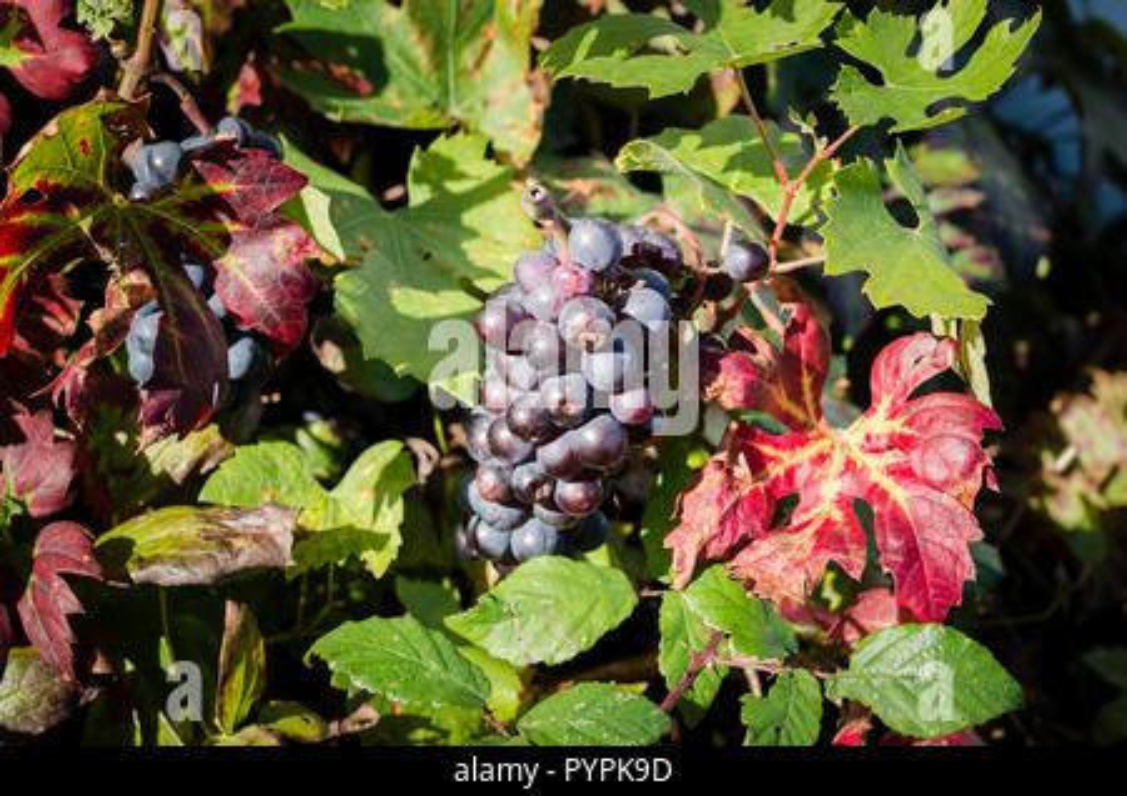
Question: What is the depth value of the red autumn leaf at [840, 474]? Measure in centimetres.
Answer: 53.8 centimetres

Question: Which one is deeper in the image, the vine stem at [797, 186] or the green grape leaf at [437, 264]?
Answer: the green grape leaf

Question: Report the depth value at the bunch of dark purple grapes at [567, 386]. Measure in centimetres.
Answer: 49.4 centimetres

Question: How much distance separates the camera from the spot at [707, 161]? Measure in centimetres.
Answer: 57.7 centimetres

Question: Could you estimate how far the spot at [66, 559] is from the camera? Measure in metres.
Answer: 0.526 metres

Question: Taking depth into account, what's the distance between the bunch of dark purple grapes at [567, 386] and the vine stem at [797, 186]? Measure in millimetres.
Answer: 115 millimetres

